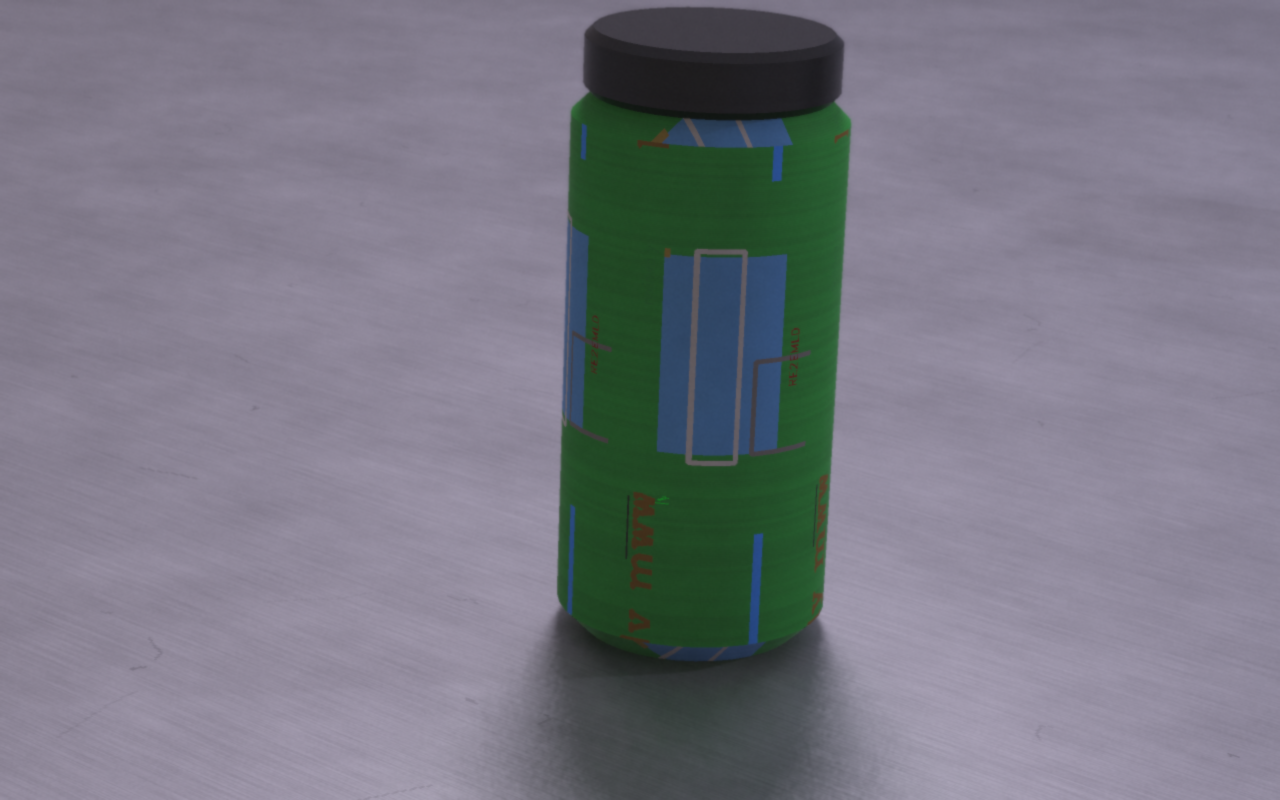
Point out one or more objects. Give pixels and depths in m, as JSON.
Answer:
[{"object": "jar", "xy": [701, 329], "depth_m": 0.644}]

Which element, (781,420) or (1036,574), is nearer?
(781,420)

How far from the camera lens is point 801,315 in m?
0.652

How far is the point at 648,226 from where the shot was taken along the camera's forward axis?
64.0 centimetres

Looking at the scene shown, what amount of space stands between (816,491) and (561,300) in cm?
30.0

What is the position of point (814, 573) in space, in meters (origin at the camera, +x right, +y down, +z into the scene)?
(0.041, 0.041, 0.681)

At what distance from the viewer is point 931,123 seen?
48.88 inches

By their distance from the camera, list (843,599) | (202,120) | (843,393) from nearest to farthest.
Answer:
(843,599) < (843,393) < (202,120)

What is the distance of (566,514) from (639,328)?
57 mm

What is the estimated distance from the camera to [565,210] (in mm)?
1075

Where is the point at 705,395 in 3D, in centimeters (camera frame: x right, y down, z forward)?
(1.5, -0.1, 64.9)

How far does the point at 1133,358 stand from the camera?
0.920 metres

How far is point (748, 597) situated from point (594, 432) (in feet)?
0.171

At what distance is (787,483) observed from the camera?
66.3 cm

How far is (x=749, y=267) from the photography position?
2.103 feet

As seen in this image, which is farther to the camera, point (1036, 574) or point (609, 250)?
point (1036, 574)

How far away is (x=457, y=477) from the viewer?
791mm

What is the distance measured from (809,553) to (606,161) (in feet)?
0.348
